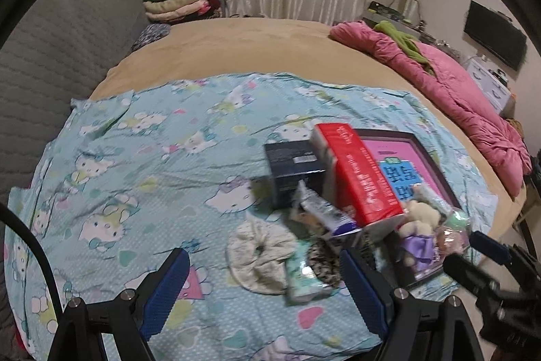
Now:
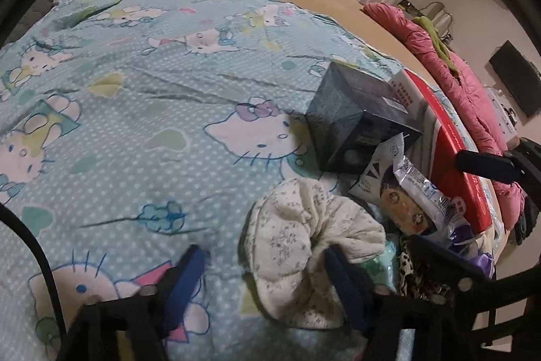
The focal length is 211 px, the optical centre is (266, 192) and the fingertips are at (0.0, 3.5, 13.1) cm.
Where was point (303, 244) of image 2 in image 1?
[248, 249]
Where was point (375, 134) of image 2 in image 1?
[290, 184]
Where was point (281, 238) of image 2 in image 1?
[239, 248]
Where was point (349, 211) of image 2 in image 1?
[278, 232]
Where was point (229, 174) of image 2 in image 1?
[217, 222]
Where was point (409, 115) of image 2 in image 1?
[317, 159]
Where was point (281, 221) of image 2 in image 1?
[240, 240]
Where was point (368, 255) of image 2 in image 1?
[286, 255]
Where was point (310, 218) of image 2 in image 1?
[253, 237]
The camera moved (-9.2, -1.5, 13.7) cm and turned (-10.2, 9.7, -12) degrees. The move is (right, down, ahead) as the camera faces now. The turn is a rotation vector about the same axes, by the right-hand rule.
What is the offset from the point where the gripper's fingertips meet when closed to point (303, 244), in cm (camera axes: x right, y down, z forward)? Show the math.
Match in image 1: (248, 249)
Lens distortion: small
With the camera's turn undone = (248, 249) rotated by (10.2, -9.7, 12) degrees = (205, 203)
Parallax in x = 205 - 303 = -98 px
Pixels from centre = 205 - 266 = -61 px
Depth = (focal length * move right - pixels from centre * move ahead) / parallax = (211 * (-9.2) - (-61) * 13.7) / (-98) = (-1941.2 - (-835.7)) / (-98) = -1105.5 / (-98) = 11.3 cm
Right of the camera = (x - centre x) * depth / focal length = (303 - 266) * 11.3 / 211 = 2.0 cm
Down from the camera = (y - centre y) * depth / focal length = (244 - 192) * 11.3 / 211 = 2.8 cm
Offset = (right, down, depth) - fingertips = (2.0, 2.8, 11.3) - (0.0, 3.5, 13.1) = (2.0, -0.7, -1.8) cm
Between the fingers? maybe
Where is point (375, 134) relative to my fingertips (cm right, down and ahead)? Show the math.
Match in image 1: (290, 184)
Lens distortion: too large to triangulate
Depth ≈ 14.1 cm
Right of the camera ≈ 8.3 cm
Down from the camera ≈ -4.4 cm
Offset = (right, down, depth) - fingertips = (8.3, -4.4, 14.1) - (0.0, 3.5, 13.1) = (8.3, -7.9, 1.0) cm
Between the fingers? no
